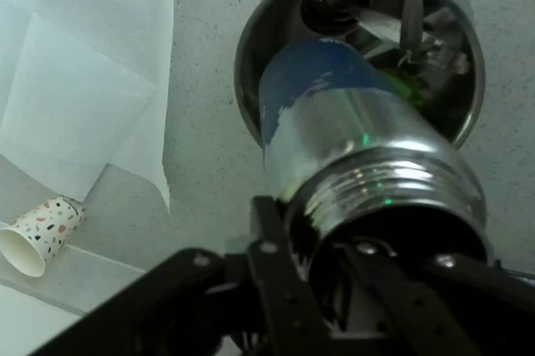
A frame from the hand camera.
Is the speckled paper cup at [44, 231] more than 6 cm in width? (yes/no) yes
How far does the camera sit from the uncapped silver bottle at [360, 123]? 16.2 cm
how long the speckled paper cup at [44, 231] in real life 12.5 cm
